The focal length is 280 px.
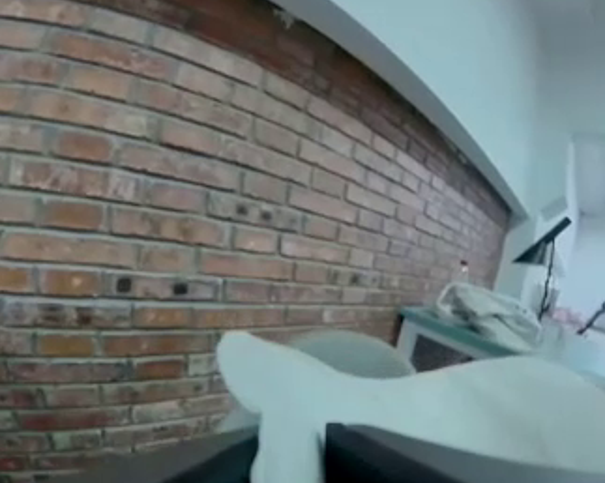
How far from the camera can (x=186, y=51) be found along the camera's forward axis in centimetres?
48.5

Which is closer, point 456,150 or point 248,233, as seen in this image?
point 248,233

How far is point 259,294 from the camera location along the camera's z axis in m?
0.645

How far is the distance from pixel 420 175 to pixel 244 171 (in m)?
0.680

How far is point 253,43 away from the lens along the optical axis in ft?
1.850

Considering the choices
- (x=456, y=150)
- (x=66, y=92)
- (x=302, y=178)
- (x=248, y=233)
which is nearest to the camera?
(x=66, y=92)

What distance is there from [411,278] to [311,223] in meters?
0.539

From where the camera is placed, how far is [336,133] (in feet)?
2.389

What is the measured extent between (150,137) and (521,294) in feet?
7.095

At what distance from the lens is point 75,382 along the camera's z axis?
0.407m

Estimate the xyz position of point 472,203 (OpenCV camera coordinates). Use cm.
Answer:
(85.6, -21.5, 131.3)

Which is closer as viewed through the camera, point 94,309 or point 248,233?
point 94,309

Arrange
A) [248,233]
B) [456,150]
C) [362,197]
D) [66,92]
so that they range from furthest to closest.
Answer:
[456,150]
[362,197]
[248,233]
[66,92]

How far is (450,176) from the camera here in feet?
3.712

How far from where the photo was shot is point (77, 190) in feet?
1.331

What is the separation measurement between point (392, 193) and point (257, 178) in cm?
48.2

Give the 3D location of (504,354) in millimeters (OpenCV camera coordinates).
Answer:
(600, 313, 677)

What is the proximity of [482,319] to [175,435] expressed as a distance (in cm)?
93.1

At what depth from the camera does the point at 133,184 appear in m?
0.463

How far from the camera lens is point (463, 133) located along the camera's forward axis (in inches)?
36.32

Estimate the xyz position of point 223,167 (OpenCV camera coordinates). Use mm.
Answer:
(-159, -153, 563)

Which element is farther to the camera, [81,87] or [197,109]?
[197,109]

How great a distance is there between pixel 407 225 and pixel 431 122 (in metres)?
0.410
